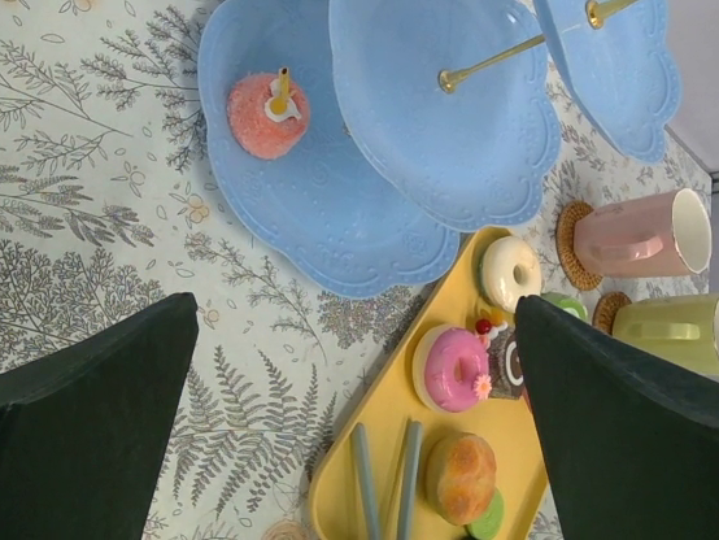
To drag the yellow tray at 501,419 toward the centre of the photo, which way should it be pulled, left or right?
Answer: left
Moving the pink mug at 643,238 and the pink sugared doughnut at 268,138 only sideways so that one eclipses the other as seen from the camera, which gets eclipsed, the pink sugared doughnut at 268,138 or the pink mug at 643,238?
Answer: the pink mug
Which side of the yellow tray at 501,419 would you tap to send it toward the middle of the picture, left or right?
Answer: right
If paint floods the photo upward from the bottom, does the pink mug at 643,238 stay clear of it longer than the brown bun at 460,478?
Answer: yes
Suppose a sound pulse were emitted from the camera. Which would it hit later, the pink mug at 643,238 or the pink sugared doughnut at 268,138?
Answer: the pink mug
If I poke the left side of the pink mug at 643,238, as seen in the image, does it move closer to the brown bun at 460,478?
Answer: no
